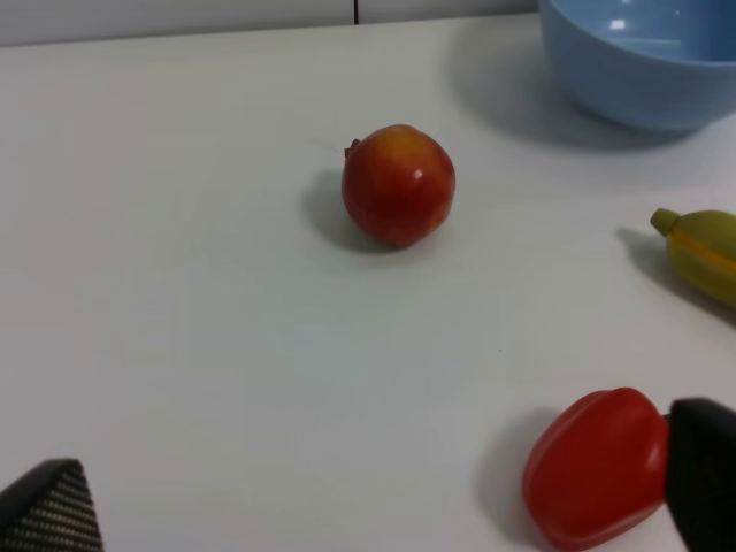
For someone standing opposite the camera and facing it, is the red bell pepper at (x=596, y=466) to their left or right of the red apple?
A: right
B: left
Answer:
B
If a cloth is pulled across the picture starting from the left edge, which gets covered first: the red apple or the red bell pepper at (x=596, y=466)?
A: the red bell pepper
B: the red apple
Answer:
B
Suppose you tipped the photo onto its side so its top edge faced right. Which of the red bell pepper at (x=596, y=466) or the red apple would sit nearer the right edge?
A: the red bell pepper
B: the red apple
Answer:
B
